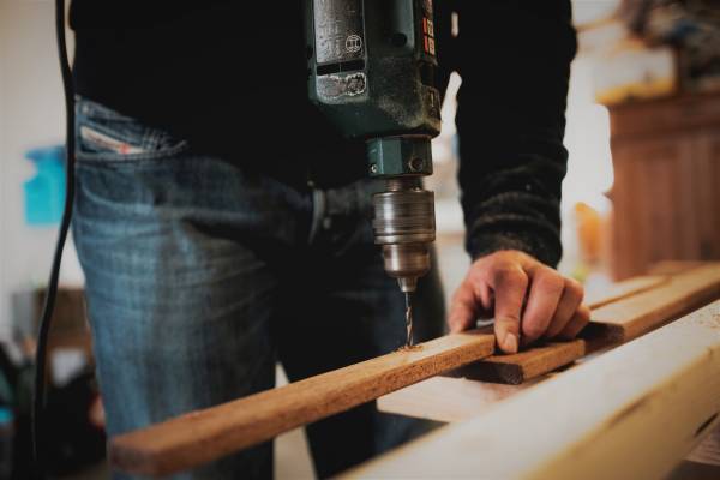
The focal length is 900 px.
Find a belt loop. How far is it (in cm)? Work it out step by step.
Location: (317, 213)
Edges: (311, 243), (321, 190)
Size in pixels = √((321 − 311)² + (243 − 190)²) = 54 px
Actual size ≈ 4.7 cm
Distance from the camera = focal length × actual size / size in pixels = 900 × 4.7 / 54 = 78.3 cm
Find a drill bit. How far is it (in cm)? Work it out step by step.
Location: (409, 318)
Edges: (408, 292), (409, 347)
Size in pixels = √((409 − 408)² + (347 − 292)²) = 55 px
Actual size ≈ 4.2 cm
Distance from the camera = focal length × actual size / size in pixels = 900 × 4.2 / 55 = 68.7 cm
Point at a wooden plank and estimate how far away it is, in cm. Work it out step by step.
Location: (286, 407)
Edges: (113, 465), (491, 339)
Size in pixels = √((491 − 113)² + (465 − 339)²) = 398 px
Actual size ≈ 23.1 cm
Distance from the camera = focal length × actual size / size in pixels = 900 × 23.1 / 398 = 52.2 cm
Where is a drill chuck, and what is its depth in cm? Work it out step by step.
Location: (405, 228)
Edges: (402, 177), (408, 291)
Size in pixels = √((408 − 402)² + (291 − 177)²) = 114 px
Actual size ≈ 8.3 cm
Distance from the camera = focal length × actual size / size in pixels = 900 × 8.3 / 114 = 65.5 cm
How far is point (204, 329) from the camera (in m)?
0.742
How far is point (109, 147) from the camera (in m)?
0.760
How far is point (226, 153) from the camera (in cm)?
75.8
